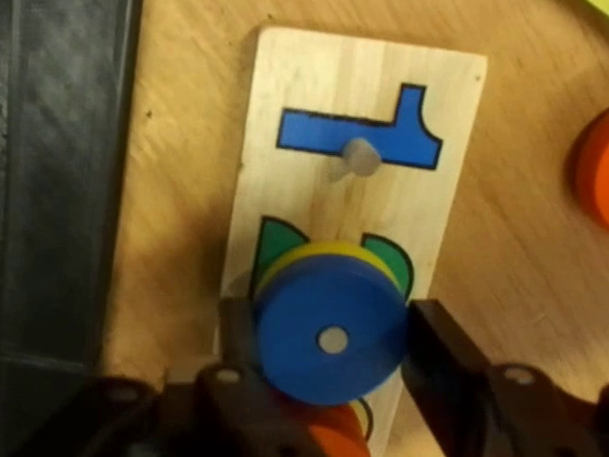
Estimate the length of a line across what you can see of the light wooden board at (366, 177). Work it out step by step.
Real span ~ 5.4 cm
Edge pixels: (241, 158), (455, 191)
Span in the image = sqrt((455 - 241)**2 + (191 - 158)**2) = 217 px
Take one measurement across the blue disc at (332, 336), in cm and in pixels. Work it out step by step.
Real span ~ 3.6 cm
Edge pixels: (325, 255), (339, 404)
Span in the image = sqrt((339 - 325)**2 + (404 - 255)**2) = 150 px
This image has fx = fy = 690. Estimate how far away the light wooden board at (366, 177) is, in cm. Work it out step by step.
Depth = focal length * real span / span in the image = 690 * 5.4 / 217 = 17.2 cm
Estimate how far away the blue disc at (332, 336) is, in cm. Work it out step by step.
Depth = focal length * real span / span in the image = 690 * 3.6 / 150 = 16.6 cm
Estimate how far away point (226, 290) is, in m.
0.19
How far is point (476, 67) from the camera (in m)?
0.16
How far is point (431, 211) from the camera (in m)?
0.17
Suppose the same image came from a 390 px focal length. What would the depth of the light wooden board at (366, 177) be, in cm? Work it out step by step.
Depth = focal length * real span / span in the image = 390 * 5.4 / 217 = 9.7 cm
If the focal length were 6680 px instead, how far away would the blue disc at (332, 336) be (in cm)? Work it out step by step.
Depth = focal length * real span / span in the image = 6680 * 3.6 / 150 = 160.3 cm
